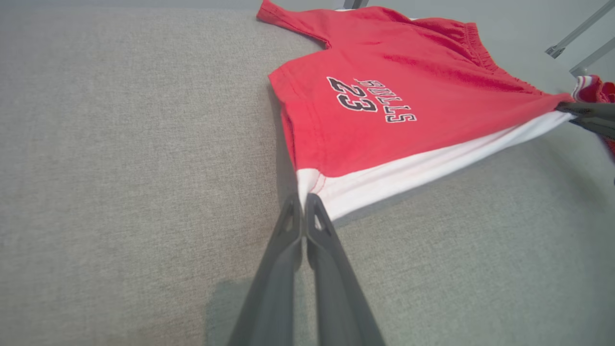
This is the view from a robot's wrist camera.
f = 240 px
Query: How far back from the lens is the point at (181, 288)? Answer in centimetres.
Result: 12.4 centimetres
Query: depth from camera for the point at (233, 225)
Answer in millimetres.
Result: 144 millimetres
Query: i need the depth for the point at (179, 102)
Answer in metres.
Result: 0.175 metres
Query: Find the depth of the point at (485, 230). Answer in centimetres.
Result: 19.3 centimetres
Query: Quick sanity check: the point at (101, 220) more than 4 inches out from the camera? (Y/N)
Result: Y
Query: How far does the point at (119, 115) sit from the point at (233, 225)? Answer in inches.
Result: 4.4 inches
